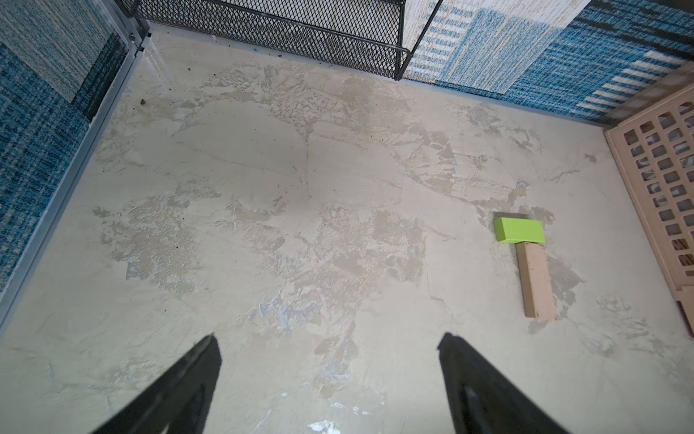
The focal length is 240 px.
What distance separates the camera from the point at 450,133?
0.381 m

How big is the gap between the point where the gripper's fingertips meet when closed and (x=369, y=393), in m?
0.205

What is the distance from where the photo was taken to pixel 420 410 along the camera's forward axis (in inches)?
10.07

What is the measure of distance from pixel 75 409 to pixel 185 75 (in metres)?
0.368

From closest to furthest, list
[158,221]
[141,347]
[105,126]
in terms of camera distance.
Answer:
[141,347]
[158,221]
[105,126]

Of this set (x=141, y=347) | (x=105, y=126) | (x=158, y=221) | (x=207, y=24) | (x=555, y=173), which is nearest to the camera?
(x=141, y=347)

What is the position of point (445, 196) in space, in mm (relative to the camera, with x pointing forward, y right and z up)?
(343, 149, 20)

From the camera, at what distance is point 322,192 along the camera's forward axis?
0.315 m

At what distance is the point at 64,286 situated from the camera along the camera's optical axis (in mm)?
243

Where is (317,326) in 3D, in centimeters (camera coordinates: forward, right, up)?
(26.5, -2.5, -11.6)

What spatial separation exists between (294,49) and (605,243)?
542 mm

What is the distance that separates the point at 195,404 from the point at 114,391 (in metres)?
0.235

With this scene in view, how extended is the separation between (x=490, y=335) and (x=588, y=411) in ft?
0.433

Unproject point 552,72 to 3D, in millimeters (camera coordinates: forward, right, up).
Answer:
(383, 336, 207)

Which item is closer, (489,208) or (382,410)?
(382,410)

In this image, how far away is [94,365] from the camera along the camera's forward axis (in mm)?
227

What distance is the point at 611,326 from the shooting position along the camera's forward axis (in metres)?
0.319

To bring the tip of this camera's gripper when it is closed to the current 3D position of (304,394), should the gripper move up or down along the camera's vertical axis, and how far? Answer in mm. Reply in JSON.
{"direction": "down", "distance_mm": 121}

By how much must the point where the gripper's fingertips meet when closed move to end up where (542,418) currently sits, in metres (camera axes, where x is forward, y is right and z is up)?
(-0.037, 0.049, 0.004)

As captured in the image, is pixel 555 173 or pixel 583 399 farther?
pixel 555 173

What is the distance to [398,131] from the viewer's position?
0.367 metres

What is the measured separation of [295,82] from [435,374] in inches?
15.89

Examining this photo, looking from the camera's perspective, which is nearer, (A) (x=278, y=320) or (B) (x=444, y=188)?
(A) (x=278, y=320)

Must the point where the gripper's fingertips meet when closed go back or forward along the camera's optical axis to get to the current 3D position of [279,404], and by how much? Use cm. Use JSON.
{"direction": "forward", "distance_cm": 14.3}

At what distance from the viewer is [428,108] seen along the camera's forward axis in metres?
0.391

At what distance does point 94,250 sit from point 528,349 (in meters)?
0.504

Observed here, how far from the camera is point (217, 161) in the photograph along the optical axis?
30.8cm
